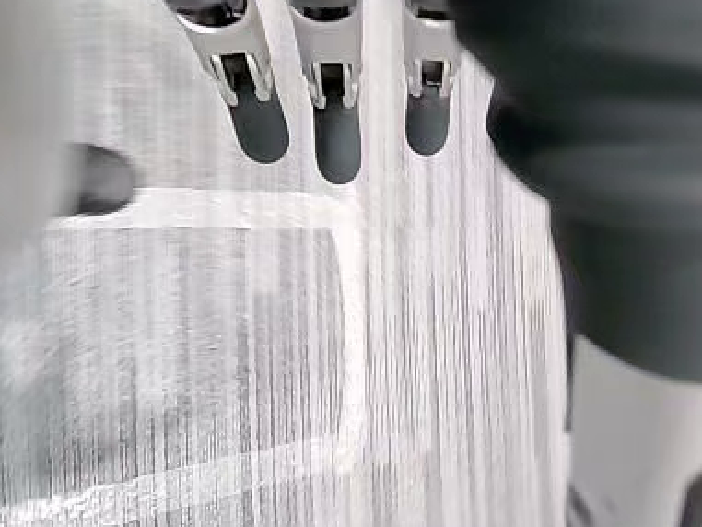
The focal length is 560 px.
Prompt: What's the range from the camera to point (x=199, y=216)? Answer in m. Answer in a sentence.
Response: From the lens, point (x=199, y=216) is about 0.550 m away.

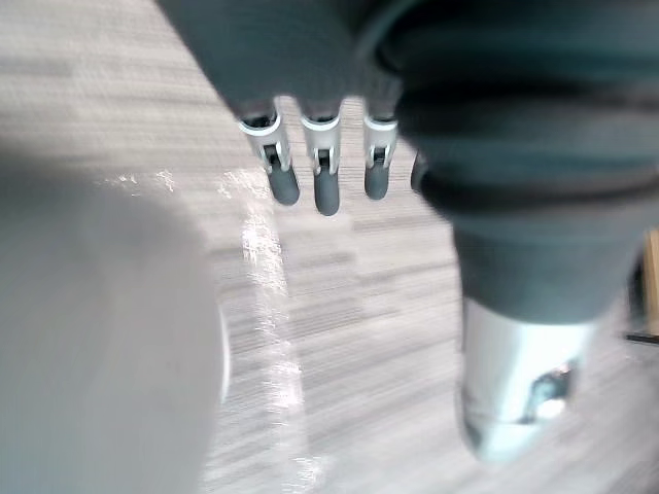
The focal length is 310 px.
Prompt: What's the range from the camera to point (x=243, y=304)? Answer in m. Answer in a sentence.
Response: From the lens, point (x=243, y=304) is about 0.552 m away.

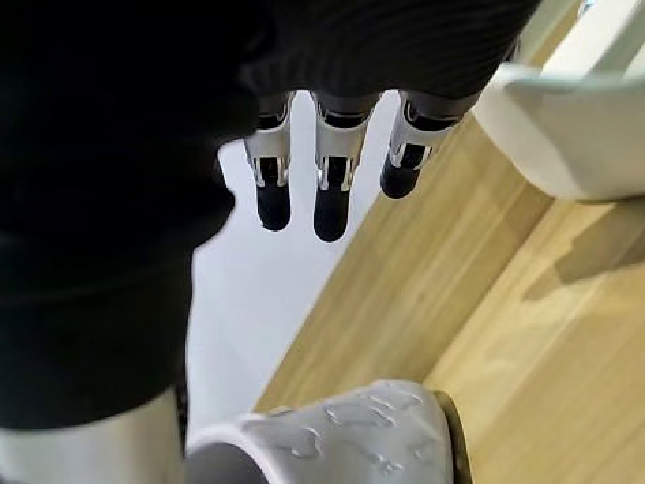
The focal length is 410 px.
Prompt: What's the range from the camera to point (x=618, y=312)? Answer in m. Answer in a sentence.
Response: From the lens, point (x=618, y=312) is about 0.119 m away.

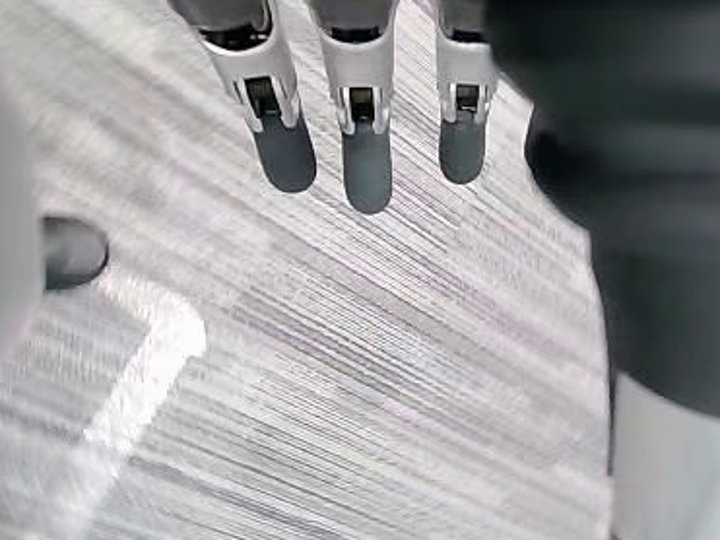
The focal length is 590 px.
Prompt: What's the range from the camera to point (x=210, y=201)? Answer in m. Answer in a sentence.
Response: From the lens, point (x=210, y=201) is about 0.546 m away.

